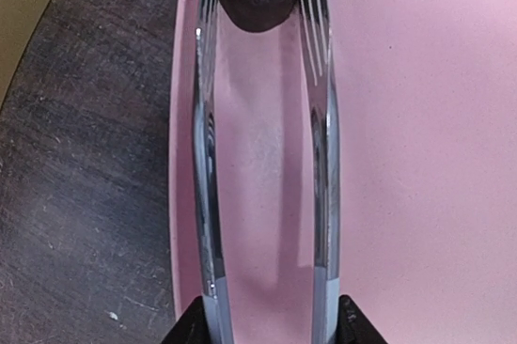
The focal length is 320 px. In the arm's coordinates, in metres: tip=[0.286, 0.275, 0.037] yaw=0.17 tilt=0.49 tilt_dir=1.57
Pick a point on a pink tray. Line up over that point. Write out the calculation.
Pink tray: at (432, 151)
Spot straight below the gripper: (267, 284)
Gap right in the picture: about 0.073 m
Gap up in the picture: about 0.050 m
Picture right, in the arm's axes = (cos(yaw), sin(yaw)) = (cos(0.17), sin(0.17)) = (0.986, 0.169)
Picture up, in the arm's axes = (-sin(yaw), cos(yaw)) = (-0.169, 0.986)
Move = gap right * picture right + gap up * picture up = 0.073 * (0.986, 0.169) + 0.050 * (-0.169, 0.986) = (0.064, 0.062) m
New position = tip + move = (0.286, 0.275) + (0.064, 0.062) = (0.350, 0.337) m
Length of the move = sqrt(0.064^2 + 0.062^2) = 0.089 m
Already lined up (within 0.02 m)? 0.089 >= 0.02, so no
